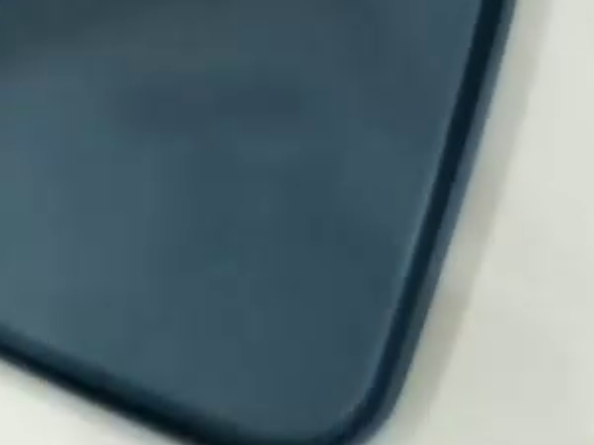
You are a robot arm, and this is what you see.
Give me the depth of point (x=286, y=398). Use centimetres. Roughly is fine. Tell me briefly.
Roughly 29 centimetres.
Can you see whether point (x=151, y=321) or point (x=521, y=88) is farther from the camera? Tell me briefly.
I think point (x=151, y=321).
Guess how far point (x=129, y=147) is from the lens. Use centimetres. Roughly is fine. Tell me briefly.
I'd estimate 31 centimetres.
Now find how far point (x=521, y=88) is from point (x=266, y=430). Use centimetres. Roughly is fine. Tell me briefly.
17 centimetres
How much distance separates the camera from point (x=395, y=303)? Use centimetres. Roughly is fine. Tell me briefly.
Roughly 28 centimetres.
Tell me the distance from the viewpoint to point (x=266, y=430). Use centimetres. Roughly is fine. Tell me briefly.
Close to 29 centimetres.
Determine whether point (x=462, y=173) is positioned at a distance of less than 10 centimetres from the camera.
no
